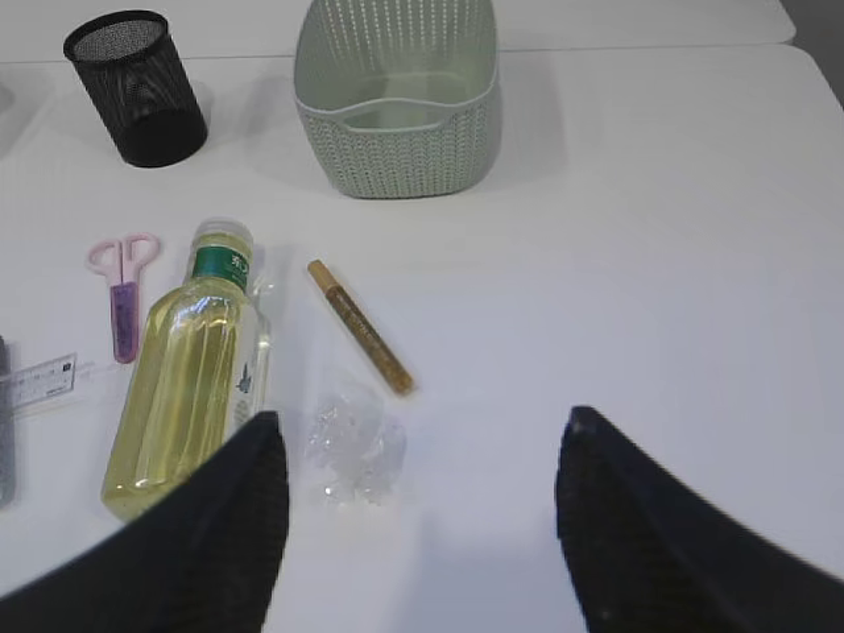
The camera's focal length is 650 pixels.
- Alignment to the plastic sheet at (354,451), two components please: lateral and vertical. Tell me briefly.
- Shift it 3.5 centimetres to the left and 16.9 centimetres down.
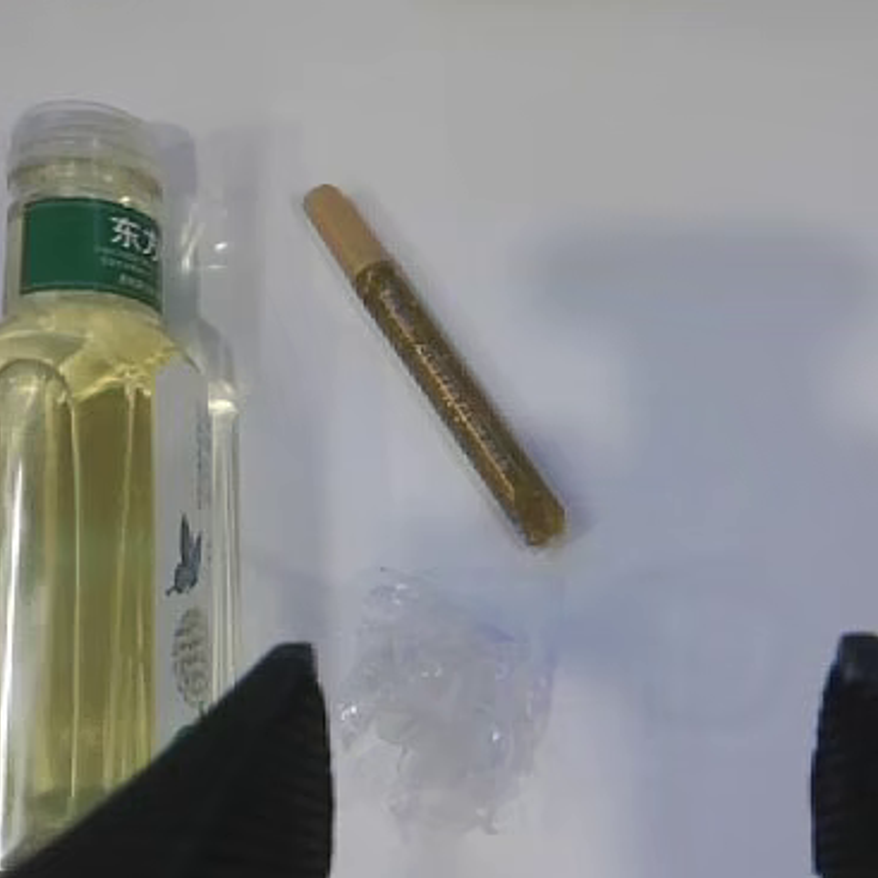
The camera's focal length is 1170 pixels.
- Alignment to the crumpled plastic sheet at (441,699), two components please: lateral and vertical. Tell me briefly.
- Shift it 3.1 centimetres to the left and 12.7 centimetres down.
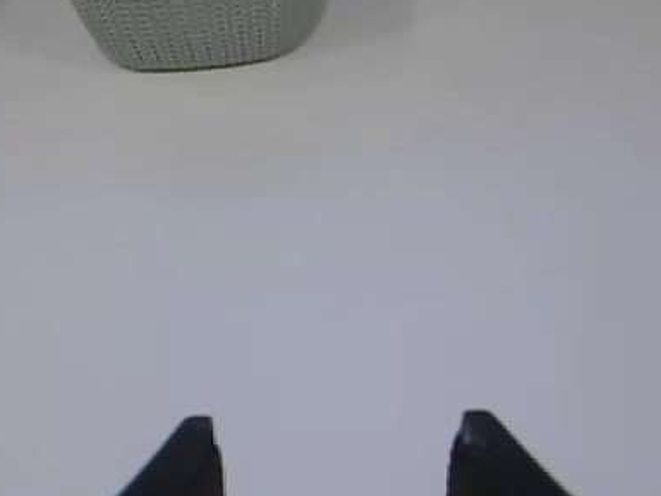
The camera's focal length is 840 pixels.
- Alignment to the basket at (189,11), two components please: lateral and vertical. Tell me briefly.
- Shift it 7.0 centimetres to the left and 0.7 centimetres up.
